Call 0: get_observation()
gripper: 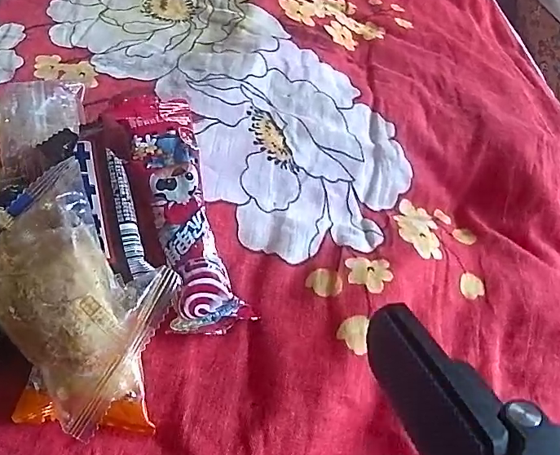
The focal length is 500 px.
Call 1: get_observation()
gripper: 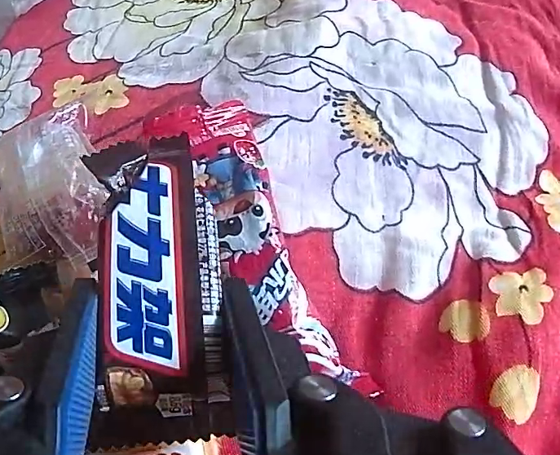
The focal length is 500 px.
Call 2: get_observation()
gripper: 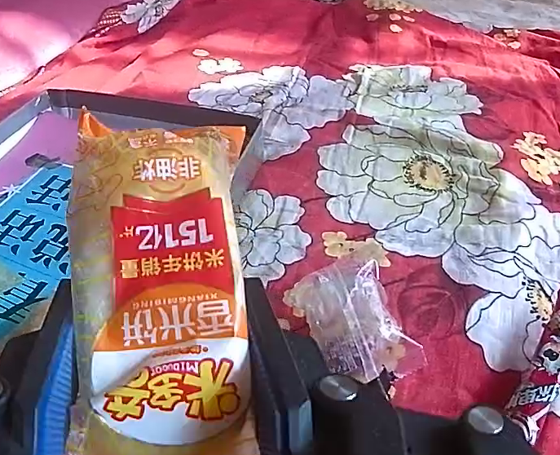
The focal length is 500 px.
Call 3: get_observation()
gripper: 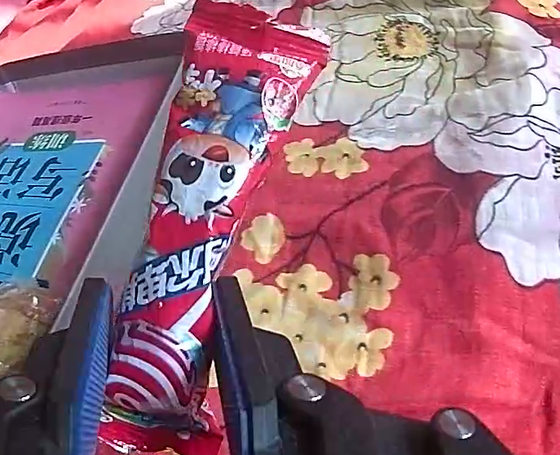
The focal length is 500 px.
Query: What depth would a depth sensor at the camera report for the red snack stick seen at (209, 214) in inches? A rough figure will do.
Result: 4 inches
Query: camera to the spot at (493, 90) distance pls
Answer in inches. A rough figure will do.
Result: 9 inches
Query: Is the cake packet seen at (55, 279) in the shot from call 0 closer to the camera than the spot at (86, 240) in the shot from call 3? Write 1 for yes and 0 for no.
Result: 1
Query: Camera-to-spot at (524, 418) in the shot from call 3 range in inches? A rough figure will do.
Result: 6 inches
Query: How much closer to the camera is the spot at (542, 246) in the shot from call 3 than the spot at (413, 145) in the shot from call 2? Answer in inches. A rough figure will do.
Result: 9 inches
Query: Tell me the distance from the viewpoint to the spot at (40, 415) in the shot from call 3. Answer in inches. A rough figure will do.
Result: 3 inches
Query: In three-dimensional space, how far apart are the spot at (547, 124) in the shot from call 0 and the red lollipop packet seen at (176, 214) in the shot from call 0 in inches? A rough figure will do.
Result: 11 inches
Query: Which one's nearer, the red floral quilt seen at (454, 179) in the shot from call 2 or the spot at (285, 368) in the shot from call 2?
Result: the spot at (285, 368) in the shot from call 2
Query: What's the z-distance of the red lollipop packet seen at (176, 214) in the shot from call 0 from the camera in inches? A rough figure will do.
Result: 8 inches
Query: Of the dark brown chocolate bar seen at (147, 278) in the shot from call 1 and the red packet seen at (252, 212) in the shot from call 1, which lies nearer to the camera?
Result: the dark brown chocolate bar
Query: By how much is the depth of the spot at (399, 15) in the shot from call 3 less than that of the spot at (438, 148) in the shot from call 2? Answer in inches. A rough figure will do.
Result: 4 inches
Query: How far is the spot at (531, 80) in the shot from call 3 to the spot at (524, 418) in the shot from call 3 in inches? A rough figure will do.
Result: 6 inches
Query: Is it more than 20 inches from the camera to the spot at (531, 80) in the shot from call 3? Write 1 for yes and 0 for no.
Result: 0
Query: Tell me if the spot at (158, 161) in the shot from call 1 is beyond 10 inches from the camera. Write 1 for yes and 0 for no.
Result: 0
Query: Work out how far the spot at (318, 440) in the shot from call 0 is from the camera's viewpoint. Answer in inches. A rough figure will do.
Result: 7 inches
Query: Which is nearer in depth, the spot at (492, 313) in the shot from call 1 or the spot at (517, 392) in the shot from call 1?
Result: the spot at (517, 392) in the shot from call 1
